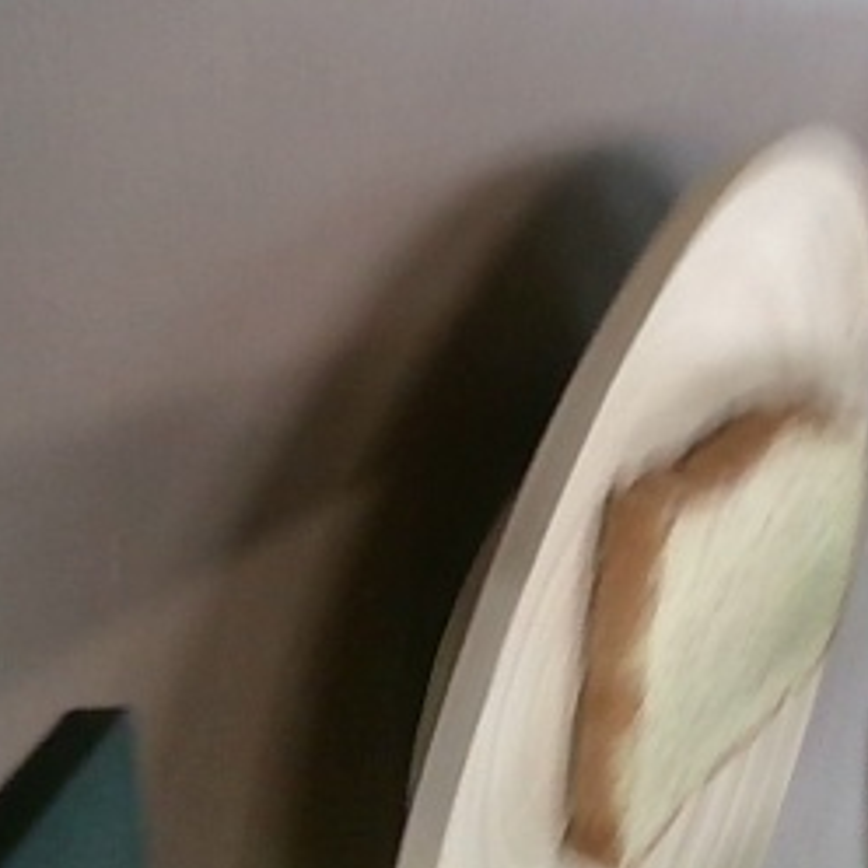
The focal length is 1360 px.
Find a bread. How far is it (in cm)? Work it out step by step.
Pixel: (729, 547)
Opposite edges: (683, 806), (750, 409)
Size in pixels = sqrt((750 - 683)^2 + (806 - 409)^2) = 403 px
True size: about 11.9 cm
Distance = focal length * true size / size in pixels = 1360 * 11.9 / 403 = 40.2 cm
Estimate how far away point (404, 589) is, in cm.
29.2
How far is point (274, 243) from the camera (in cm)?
22.8
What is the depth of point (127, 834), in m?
0.151
